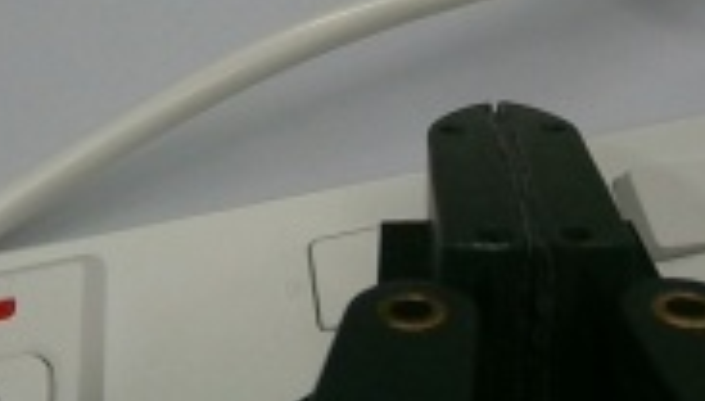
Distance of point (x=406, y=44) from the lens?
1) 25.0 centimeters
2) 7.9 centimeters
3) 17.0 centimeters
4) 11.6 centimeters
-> 3
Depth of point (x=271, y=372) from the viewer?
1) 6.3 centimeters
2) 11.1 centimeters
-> 2
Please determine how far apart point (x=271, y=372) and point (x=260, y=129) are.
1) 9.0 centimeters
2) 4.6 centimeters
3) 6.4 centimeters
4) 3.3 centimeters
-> 3
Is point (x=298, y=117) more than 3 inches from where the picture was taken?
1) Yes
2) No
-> 1
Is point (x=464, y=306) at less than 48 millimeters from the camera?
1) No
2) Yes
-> 1
